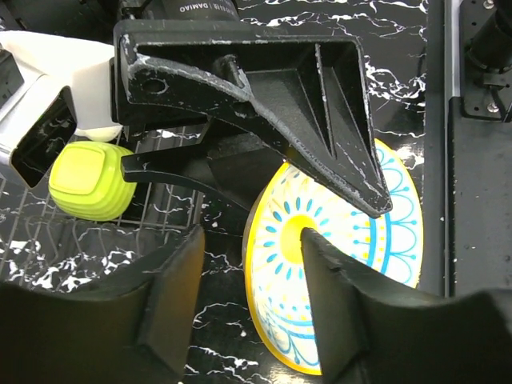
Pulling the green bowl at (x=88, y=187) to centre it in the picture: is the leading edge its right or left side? Right.
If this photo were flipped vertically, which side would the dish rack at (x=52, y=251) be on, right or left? Left.
